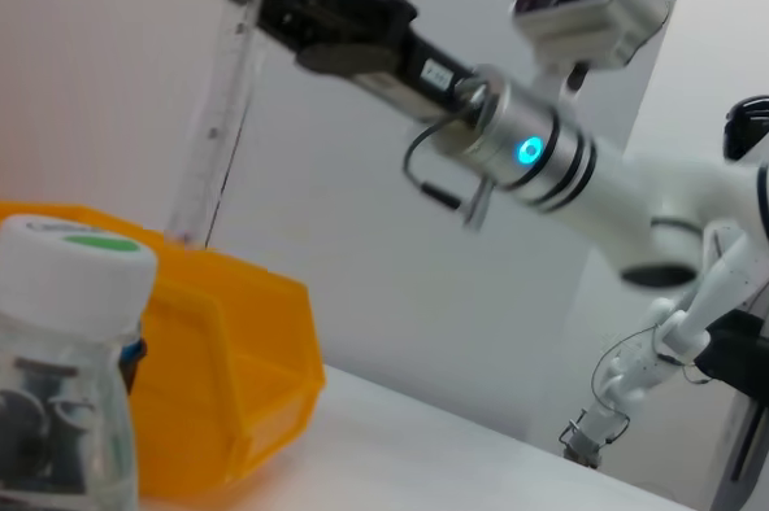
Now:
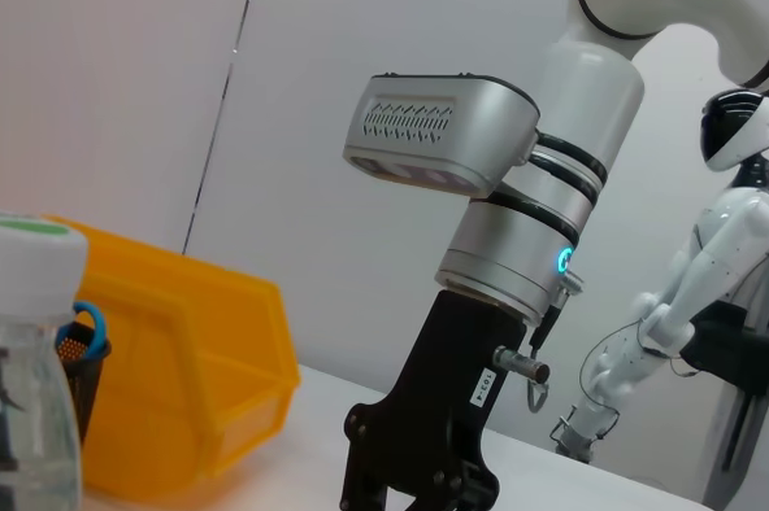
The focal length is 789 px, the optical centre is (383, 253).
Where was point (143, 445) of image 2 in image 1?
[171, 444]
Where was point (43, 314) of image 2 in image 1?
[111, 334]
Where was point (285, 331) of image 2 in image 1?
[312, 332]
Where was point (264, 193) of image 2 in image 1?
[289, 189]
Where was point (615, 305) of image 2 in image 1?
[629, 309]
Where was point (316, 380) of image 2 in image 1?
[340, 381]
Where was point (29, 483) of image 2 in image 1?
[90, 505]
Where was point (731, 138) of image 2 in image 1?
[754, 146]
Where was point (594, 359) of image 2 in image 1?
[606, 364]
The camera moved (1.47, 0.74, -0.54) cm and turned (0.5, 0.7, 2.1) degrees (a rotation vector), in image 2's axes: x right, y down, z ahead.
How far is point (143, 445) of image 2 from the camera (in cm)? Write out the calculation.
Match in image 1: (171, 444)
Lens distortion: small
Corrected for the turn = (171, 444) rotated by (-0.5, -0.7, -2.1) degrees = (167, 460)
Disparity in x = 167 − 143 = 24 px
Pixels from centre = 167 − 383 = -216 px
Depth = (focal length × move right − pixels from centre × move ahead) ÷ disparity = (789 × 1.47 − (-216) × (-0.54)) ÷ 24 = (1159.83 − 116.64) ÷ 24 = 1043.19 ÷ 24 = 43.5 cm
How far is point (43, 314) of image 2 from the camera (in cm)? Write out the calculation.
Match in image 1: (111, 334)
Lens distortion: small
Corrected for the turn = (111, 334) rotated by (-0.5, -0.7, -2.1) degrees = (103, 351)
Disparity in x = 103 − 43 = 60 px
Pixels from centre = 103 − 383 = -280 px
Depth = (focal length × move right − pixels from centre × move ahead) ÷ disparity = (789 × 1.47 − (-280) × (-0.54)) ÷ 60 = (1159.83 − 151.2) ÷ 60 = 1008.63 ÷ 60 = 16.8 cm
